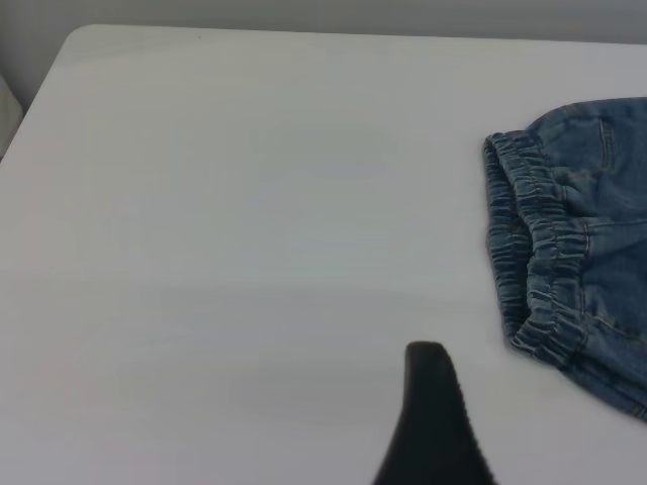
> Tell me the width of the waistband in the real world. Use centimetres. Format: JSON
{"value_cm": 7.7}
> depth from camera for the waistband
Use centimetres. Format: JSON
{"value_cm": 51.3}
